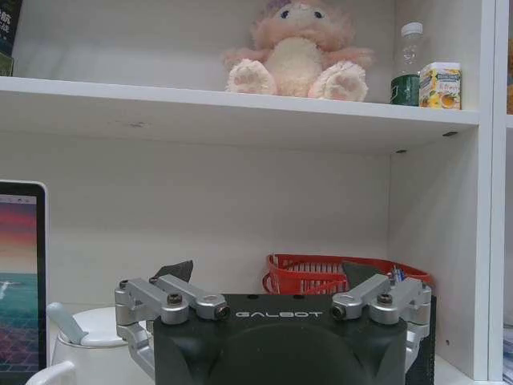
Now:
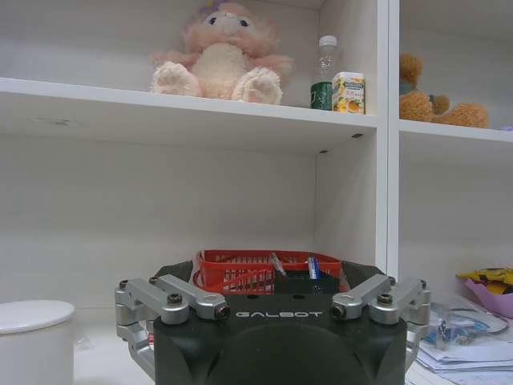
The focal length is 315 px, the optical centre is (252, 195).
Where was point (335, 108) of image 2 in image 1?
[424, 104]
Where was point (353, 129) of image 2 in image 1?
[447, 127]
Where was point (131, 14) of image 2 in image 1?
[199, 13]
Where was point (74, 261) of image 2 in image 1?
[144, 260]
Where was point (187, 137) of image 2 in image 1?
[258, 137]
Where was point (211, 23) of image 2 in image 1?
[283, 17]
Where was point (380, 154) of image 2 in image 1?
[482, 155]
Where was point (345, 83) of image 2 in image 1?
[437, 75]
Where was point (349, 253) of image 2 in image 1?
[437, 265]
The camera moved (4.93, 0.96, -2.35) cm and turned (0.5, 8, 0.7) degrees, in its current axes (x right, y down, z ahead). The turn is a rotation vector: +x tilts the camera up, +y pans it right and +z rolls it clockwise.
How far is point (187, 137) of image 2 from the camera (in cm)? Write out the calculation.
Same point in image 1: (258, 137)
Lens distortion: small
Corrected for the turn = (258, 137) rotated by (-0.5, -8, -0.7) degrees = (213, 140)
Disparity in x = 213 − 187 = 26 px
Pixels from centre = 213 − 252 = -39 px
Depth = (focal length × move right − pixels from centre × move ahead) ÷ disparity = (315 × 4.93 − (-39) × (-2.35)) ÷ 26 = (1552.95 − 91.65) ÷ 26 = 1461.3 ÷ 26 = 56.2 cm
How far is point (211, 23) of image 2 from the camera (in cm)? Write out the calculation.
Same point in image 1: (283, 17)
Lens distortion: small
Corrected for the turn = (283, 17) rotated by (-0.5, -8, -0.7) degrees = (237, 21)
Disparity in x = 237 − 211 = 26 px
Pixels from centre = 237 − 252 = -15 px
Depth = (focal length × move right − pixels from centre × move ahead) ÷ disparity = (315 × 4.93 − (-15) × (-2.35)) ÷ 26 = (1552.95 − 35.25) ÷ 26 = 1517.7 ÷ 26 = 58.4 cm
